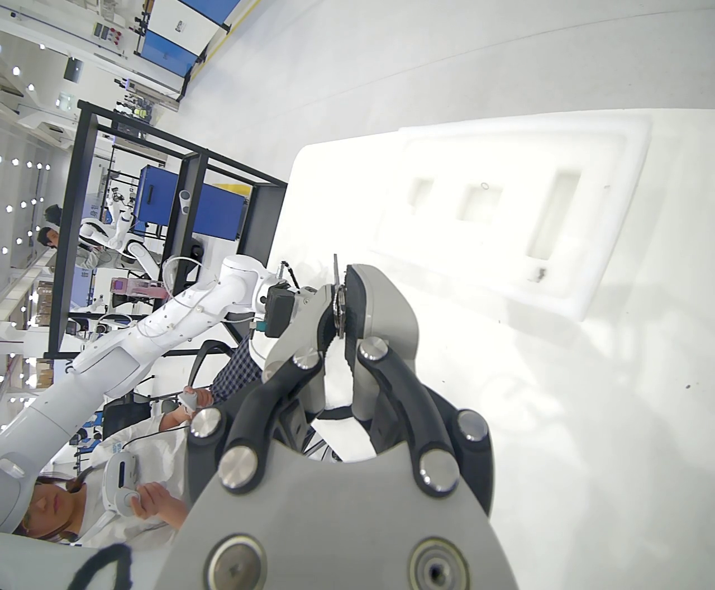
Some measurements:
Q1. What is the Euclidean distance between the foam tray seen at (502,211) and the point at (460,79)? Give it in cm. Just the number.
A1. 108.6

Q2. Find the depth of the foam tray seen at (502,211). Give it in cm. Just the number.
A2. 31.5

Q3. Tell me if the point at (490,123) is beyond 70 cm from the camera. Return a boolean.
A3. False

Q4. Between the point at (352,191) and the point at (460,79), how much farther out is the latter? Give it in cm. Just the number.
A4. 50.7

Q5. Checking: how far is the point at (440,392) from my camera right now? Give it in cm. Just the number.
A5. 37.3

